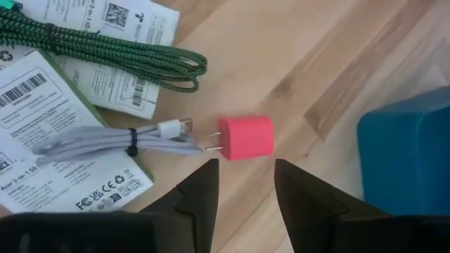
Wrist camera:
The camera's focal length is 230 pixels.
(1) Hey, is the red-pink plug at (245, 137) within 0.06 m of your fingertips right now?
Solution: no
